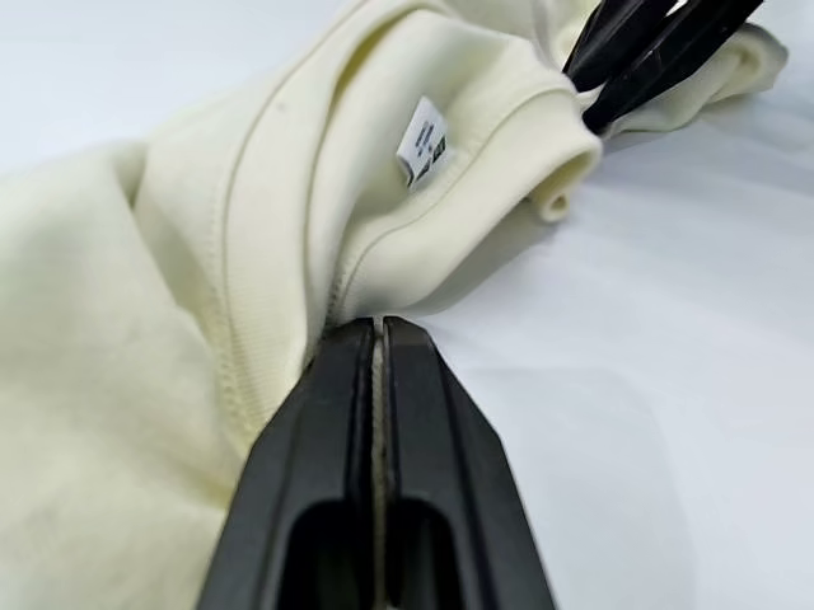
Q1. How long is the small white label seen at (422,149) physically?
A1. 2.1cm.

Q2. For the small white label seen at (422,149) and the fabric seen at (143,362), whose distance to the camera is larger?
A2. The small white label is further away.

